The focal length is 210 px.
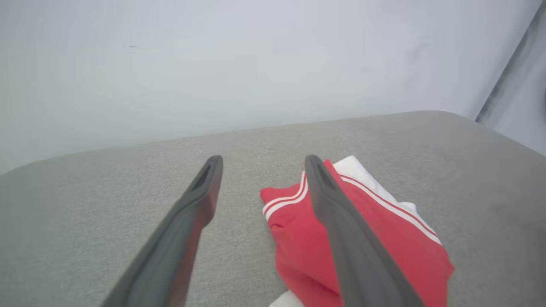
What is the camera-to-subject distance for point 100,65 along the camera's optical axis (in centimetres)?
47.9

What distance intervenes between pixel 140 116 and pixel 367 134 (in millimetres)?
585

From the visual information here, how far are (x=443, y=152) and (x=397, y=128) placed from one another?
0.108 metres

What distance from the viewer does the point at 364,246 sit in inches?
2.35

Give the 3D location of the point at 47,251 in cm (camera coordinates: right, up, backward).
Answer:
(-26.0, -12.2, -22.2)

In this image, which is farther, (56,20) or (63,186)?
(56,20)

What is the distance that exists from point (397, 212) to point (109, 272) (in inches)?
12.54

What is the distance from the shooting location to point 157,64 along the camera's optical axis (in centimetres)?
51.0

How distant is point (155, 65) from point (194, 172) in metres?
0.342

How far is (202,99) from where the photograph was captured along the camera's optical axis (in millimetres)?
585

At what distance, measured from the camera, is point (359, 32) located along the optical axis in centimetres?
59.2

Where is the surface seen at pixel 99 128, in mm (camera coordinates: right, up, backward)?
(-477, 48, -557)

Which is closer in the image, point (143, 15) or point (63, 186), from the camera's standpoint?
point (63, 186)

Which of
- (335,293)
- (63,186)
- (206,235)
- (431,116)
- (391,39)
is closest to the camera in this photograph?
(335,293)

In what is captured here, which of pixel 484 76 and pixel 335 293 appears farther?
pixel 484 76

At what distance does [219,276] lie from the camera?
20.8cm

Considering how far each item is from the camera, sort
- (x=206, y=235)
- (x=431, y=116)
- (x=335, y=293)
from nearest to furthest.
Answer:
1. (x=335, y=293)
2. (x=206, y=235)
3. (x=431, y=116)

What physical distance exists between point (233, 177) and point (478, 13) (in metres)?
0.958

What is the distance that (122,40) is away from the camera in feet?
1.519

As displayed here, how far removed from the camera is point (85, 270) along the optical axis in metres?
0.207

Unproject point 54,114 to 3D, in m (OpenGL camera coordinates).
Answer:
(-0.563, 0.082, -0.508)

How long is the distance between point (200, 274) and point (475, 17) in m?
1.047

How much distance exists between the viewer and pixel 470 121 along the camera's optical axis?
0.530 metres
